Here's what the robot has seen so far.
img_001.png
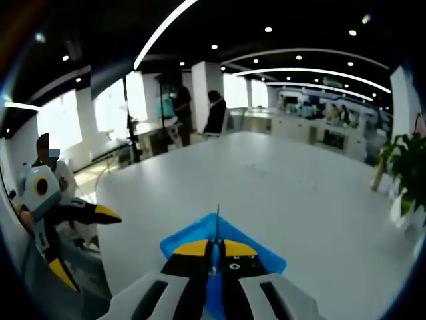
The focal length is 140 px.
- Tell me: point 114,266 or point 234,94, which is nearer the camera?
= point 114,266
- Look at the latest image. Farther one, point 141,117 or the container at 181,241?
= point 141,117
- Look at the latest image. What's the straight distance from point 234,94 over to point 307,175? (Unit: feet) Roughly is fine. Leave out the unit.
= 17
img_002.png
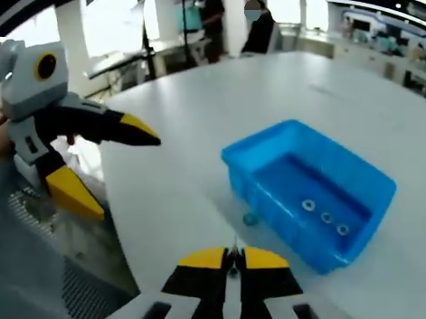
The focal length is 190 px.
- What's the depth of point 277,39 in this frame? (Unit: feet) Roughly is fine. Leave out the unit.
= 4
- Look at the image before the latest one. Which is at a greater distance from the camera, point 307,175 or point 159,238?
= point 307,175
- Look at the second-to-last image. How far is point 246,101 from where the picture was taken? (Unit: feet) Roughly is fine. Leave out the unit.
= 17
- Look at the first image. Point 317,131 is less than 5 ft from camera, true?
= no
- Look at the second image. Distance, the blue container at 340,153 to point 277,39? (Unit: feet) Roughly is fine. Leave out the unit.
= 5
